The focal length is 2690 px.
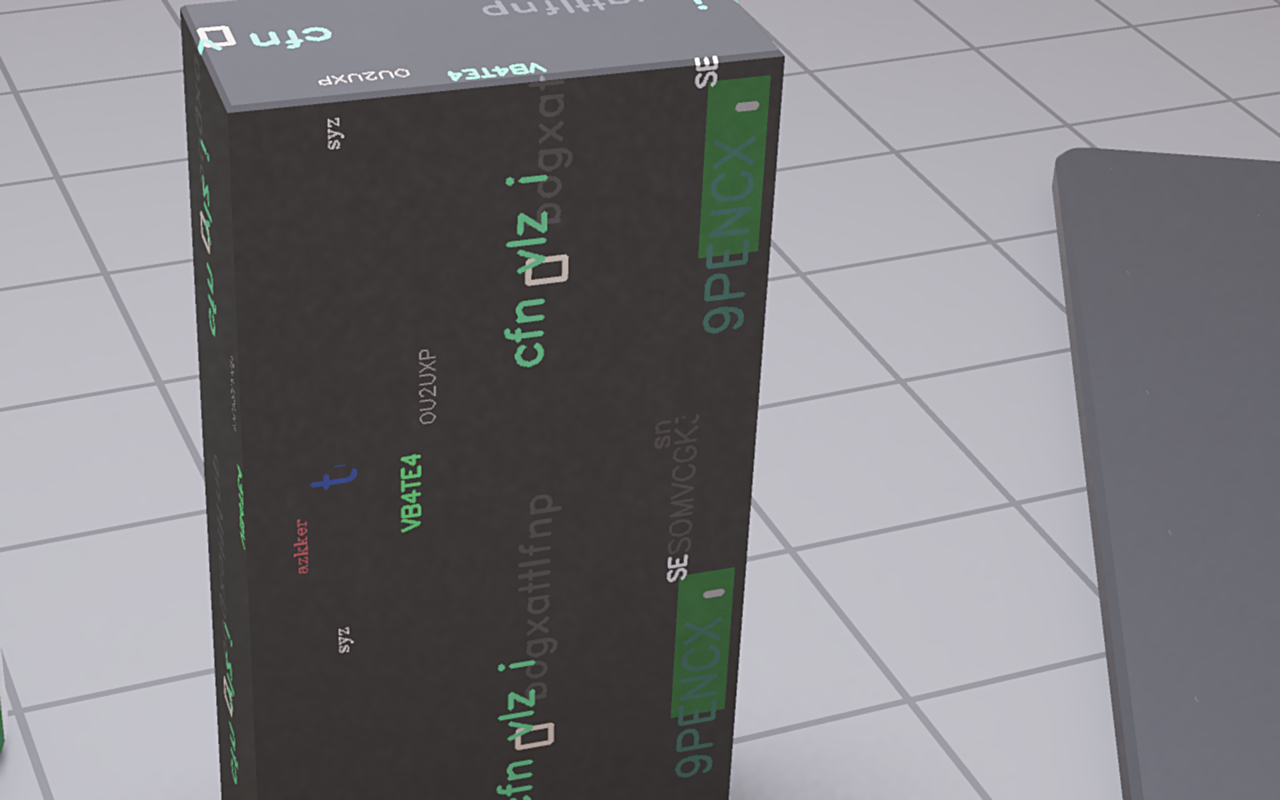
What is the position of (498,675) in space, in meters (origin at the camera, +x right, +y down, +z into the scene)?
(-0.025, 0.049, 0.482)

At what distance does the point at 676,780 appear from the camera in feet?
1.670

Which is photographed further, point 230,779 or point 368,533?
point 230,779

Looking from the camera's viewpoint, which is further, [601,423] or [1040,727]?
[1040,727]

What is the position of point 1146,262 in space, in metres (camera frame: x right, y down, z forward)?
(0.136, -0.037, 0.722)

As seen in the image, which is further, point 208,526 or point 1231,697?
point 1231,697

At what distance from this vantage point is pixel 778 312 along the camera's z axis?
715 mm

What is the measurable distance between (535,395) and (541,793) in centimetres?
8.7

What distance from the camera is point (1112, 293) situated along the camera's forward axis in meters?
0.706

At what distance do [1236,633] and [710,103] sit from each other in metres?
0.211

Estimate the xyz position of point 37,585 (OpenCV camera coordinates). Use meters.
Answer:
(-0.134, 0.041, 0.596)

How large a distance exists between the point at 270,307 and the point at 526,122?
0.050 meters

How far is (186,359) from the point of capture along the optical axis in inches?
26.83

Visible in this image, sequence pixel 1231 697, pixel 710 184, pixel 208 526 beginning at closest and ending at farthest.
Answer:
pixel 710 184 < pixel 208 526 < pixel 1231 697

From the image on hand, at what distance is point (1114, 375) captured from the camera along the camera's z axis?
0.670m

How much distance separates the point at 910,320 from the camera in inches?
28.10

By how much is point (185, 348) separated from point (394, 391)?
0.834ft

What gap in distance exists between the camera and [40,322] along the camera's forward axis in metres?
0.694

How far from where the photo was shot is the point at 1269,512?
62.0 centimetres

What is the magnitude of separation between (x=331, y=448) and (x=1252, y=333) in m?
0.323

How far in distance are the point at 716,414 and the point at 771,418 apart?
0.665ft

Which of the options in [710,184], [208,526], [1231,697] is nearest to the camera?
[710,184]

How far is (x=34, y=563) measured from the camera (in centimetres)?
60.4
